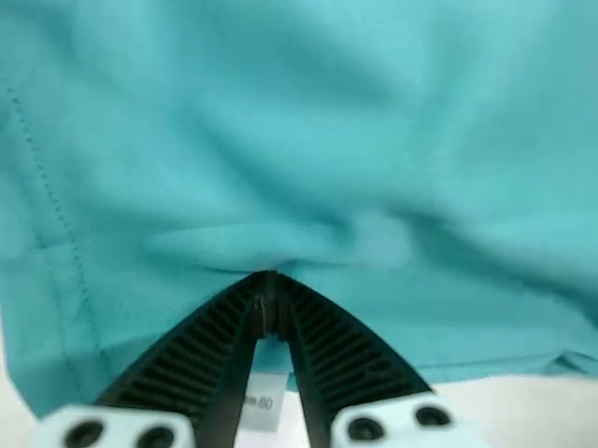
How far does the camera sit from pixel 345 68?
0.108m

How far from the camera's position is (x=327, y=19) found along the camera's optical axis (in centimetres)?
10.2

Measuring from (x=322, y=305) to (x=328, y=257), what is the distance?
0.022 m

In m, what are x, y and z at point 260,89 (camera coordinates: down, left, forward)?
(-0.036, 0.010, 0.112)

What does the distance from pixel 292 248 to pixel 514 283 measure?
0.077m

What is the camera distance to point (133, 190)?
11.4 centimetres

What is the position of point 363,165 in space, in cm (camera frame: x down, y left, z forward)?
(-1.6, -1.8, 11.6)

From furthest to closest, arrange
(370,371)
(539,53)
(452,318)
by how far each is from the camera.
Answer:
1. (452,318)
2. (539,53)
3. (370,371)

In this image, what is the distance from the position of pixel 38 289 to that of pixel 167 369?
0.206ft

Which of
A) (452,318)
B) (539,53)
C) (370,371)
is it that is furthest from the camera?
(452,318)

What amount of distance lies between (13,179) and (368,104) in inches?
3.94

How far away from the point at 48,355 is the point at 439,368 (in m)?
0.127

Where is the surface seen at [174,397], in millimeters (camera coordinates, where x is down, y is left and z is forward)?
(34, 25, 83)

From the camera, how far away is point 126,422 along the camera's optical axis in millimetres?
72

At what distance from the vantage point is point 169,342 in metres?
0.098

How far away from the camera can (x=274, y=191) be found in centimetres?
12.0

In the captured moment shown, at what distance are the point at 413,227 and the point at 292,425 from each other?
0.262 feet

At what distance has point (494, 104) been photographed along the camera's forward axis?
11.7 cm

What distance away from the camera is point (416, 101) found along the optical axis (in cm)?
11.5

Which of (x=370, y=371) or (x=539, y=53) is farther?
(x=539, y=53)

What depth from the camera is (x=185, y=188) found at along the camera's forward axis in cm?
11.6

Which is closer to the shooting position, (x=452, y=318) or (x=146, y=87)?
(x=146, y=87)
